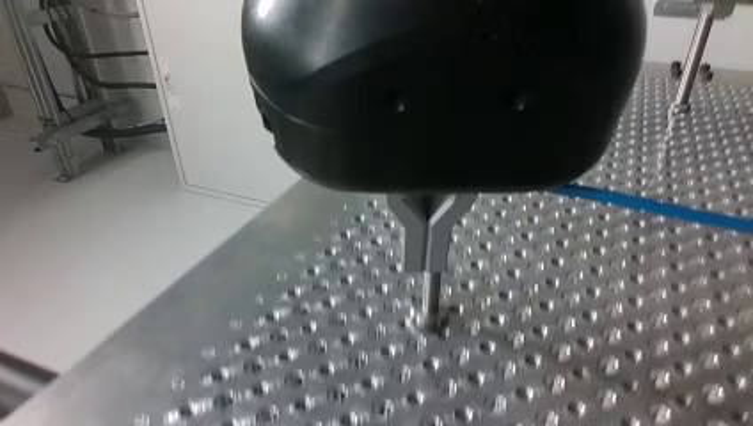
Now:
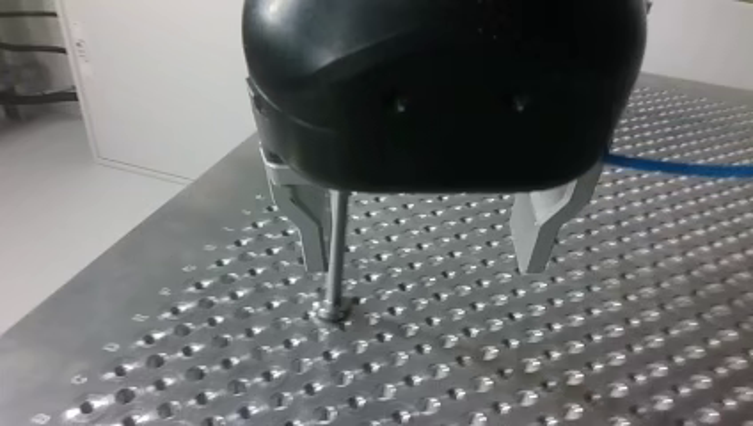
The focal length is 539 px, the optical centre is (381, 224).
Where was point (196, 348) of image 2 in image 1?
[292, 355]
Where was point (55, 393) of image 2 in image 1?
[157, 395]
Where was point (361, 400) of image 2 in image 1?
[469, 411]
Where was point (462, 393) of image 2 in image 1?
[582, 410]
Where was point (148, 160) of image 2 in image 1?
[230, 186]
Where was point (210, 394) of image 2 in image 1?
[309, 400]
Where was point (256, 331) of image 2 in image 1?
[352, 337]
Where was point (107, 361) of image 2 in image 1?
[204, 366]
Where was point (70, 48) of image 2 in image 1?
[159, 83]
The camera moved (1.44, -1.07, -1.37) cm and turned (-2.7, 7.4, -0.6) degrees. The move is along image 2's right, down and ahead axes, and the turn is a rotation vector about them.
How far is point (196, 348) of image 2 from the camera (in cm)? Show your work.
In image 1: (292, 355)
Lens distortion: small
Without the rotation = (292, 355) rotated by (2.7, -7.4, 0.6) degrees = (219, 331)
Disparity in x = 219 - 196 = 23 px
Pixels from centre = 219 - 381 = -162 px
Depth = (focal length × move right - pixels from centre × move ahead) / disparity = (539 × 1.44 - (-162) × (-1.37)) / 23 = (776.16 - 221.94) / 23 = 554.22 / 23 = 24.1 cm
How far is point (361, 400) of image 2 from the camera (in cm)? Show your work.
In image 1: (469, 411)
Lens distortion: small
Without the rotation = (469, 411) rotated by (2.7, -7.4, 0.6) degrees = (396, 381)
Disparity in x = 396 - 361 = 35 px
Pixels from centre = 396 - 381 = 15 px
Depth = (focal length × move right - pixels from centre × move ahead) / disparity = (539 × 1.44 - 15 × (-1.37)) / 35 = (776.16 - (-20.55)) / 35 = 796.71 / 35 = 22.8 cm
